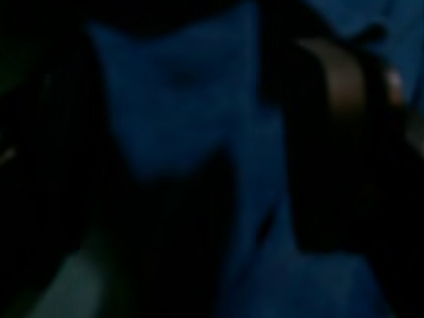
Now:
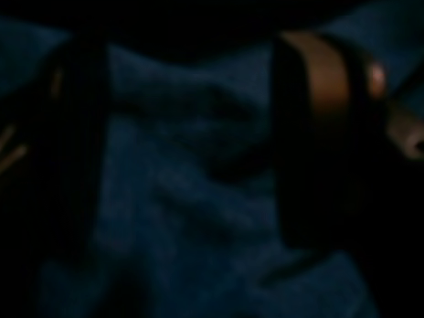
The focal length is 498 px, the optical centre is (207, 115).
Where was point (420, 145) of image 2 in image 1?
on the gripper
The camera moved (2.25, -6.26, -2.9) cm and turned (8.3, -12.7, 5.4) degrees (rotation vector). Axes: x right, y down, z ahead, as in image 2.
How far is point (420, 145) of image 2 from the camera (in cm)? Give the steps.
In image 1: it moves with the camera, so can't triangulate
Depth ≈ 7.9 cm
